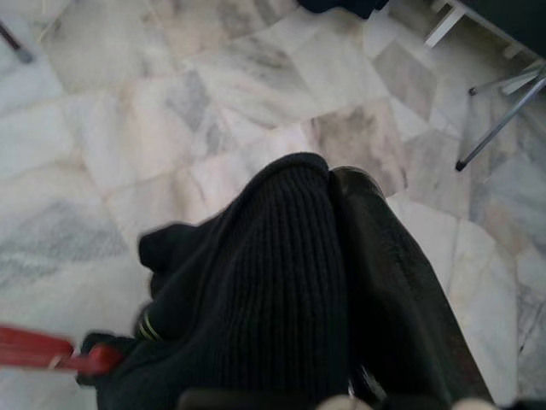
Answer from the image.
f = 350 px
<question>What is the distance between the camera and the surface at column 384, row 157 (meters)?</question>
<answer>1.057 meters.</answer>
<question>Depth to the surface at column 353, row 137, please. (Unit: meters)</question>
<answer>1.046 meters.</answer>
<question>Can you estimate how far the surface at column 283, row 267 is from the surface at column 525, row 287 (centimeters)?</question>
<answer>127.6 centimeters.</answer>
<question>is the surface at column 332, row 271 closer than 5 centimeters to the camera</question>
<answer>No.</answer>
